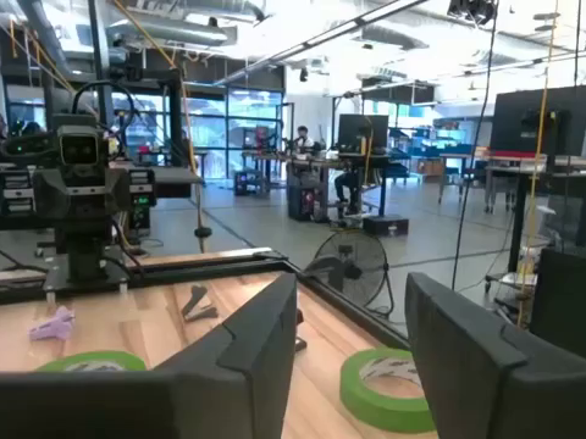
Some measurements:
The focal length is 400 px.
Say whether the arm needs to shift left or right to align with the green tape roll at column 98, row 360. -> left
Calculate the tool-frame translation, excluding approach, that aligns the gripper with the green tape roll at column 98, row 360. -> 25.3 centimeters to the left; 24.2 centimeters down
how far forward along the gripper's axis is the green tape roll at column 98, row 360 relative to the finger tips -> 25.9 centimeters
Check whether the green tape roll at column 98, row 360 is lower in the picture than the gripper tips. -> yes
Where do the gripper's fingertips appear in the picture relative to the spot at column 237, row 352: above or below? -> above
